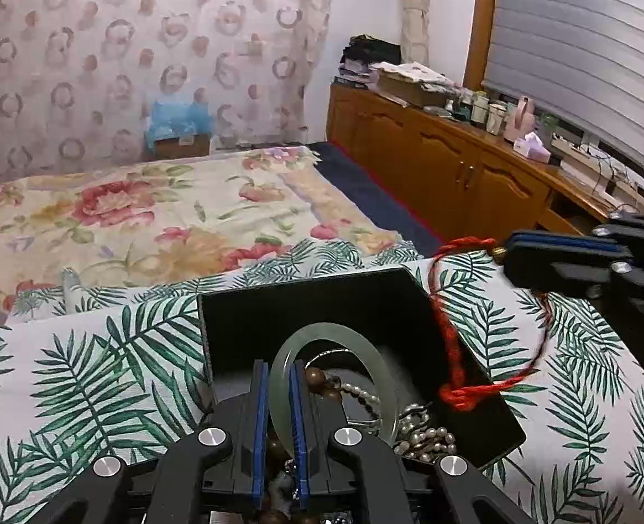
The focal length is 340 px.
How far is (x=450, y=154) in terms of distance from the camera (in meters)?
1.397

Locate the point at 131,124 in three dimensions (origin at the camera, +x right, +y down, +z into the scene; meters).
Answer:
(-1.014, -0.779, 1.545)

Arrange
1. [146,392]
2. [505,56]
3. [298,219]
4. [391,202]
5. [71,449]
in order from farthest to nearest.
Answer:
[505,56]
[391,202]
[298,219]
[146,392]
[71,449]

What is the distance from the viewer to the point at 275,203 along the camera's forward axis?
974 millimetres

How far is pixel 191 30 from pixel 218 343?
191.3 cm

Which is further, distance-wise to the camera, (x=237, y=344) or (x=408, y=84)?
(x=408, y=84)

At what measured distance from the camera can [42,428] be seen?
0.128 m

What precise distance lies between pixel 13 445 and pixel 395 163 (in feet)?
5.915

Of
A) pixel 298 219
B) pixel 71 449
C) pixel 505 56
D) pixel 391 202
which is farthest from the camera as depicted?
pixel 505 56

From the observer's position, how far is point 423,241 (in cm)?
91.9

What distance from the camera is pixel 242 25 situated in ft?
5.025

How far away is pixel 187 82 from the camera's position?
1.595m

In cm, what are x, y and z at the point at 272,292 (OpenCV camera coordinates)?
(-2.6, 1.6, 17.7)

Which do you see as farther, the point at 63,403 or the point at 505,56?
the point at 505,56

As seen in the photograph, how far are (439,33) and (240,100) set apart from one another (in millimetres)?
1285

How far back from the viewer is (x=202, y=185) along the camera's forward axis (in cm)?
102.5

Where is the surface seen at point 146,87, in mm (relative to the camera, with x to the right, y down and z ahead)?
(-907, -972, 1487)

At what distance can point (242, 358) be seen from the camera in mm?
187

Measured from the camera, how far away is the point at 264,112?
6.158 ft

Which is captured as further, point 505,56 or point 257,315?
point 505,56

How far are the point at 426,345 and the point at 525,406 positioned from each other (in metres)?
0.105

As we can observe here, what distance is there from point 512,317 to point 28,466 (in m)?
0.381

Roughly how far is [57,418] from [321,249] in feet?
1.907
